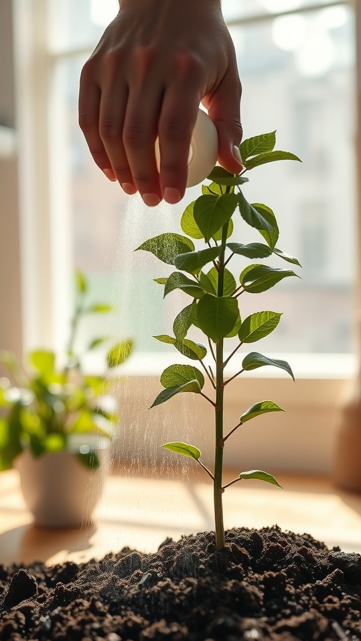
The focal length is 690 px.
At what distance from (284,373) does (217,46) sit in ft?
3.80

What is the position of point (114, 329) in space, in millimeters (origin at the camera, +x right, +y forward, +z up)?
(-63, 656, -8)

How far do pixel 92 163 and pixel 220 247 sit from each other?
1.60 m

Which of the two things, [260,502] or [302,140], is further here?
[302,140]

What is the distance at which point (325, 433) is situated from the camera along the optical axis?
5.31 feet

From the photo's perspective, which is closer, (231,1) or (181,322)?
(181,322)

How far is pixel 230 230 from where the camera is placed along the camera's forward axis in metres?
0.67

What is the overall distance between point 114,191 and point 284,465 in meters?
0.98

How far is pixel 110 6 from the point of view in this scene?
205cm

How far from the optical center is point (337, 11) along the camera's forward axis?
175 centimetres

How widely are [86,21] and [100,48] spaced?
1633mm

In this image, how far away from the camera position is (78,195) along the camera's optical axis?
216 centimetres

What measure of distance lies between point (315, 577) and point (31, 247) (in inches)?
62.4

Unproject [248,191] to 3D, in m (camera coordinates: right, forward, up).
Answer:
(0.18, 1.88, 0.35)

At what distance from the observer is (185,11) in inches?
23.1

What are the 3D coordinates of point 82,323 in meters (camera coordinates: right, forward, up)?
(-0.31, 2.17, -0.01)

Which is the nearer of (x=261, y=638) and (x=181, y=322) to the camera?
(x=261, y=638)

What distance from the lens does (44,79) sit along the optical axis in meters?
2.09

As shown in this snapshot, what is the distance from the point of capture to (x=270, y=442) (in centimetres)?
165

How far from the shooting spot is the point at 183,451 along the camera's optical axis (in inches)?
25.8

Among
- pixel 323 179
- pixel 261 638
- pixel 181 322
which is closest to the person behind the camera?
pixel 261 638

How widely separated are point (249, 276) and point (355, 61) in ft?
3.65

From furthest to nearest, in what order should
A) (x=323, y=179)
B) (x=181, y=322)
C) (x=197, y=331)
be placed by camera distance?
(x=323, y=179)
(x=197, y=331)
(x=181, y=322)
